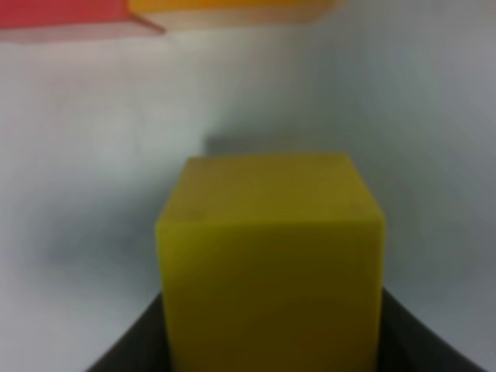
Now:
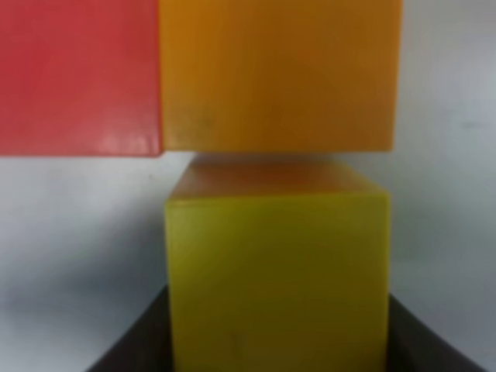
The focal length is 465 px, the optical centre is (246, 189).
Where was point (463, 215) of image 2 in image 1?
[435, 103]
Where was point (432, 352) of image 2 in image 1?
on the gripper
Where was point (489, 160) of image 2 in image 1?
[457, 49]
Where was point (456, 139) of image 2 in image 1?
[425, 30]
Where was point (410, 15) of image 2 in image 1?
out of view
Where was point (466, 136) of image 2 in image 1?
[434, 26]
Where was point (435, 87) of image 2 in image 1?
out of view
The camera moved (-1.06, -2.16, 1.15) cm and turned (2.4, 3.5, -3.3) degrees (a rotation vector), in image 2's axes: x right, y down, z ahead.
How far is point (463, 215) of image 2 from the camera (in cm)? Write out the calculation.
Same point in image 1: (435, 103)
Lens distortion: small
Corrected for the turn = (435, 103) rotated by (-2.4, -3.5, 3.3) degrees = (406, 135)
Disparity in y = 135 − 215 = -80 px
Pixels from centre = 135 − 189 = -54 px
Depth = (focal length × move down − pixels from centre × move ahead) ÷ disparity = (465 × (-2.16) − (-54) × 1.15) ÷ (-80) = (-1004.4 − (-62.1)) ÷ (-80) = -942.3 ÷ (-80) = 11.8 cm
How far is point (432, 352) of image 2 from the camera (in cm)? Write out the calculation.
Same point in image 1: it moves with the camera, so can't triangulate
Estimated depth ≈ 8.1 cm
